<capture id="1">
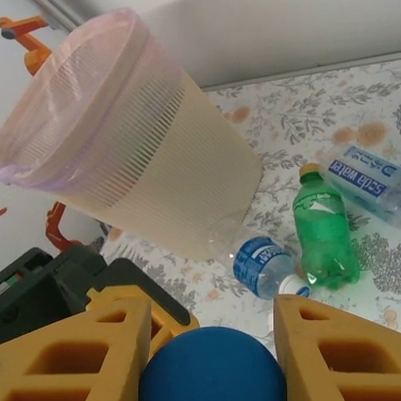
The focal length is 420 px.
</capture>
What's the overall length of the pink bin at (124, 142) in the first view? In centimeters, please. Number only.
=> 36.8
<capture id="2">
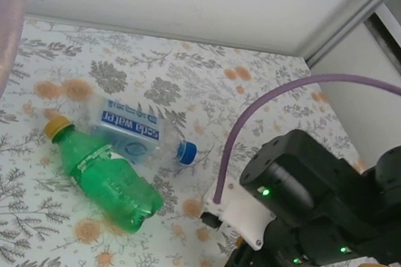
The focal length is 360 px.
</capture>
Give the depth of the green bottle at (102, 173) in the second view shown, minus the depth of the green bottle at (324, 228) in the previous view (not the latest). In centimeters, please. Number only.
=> -7.0
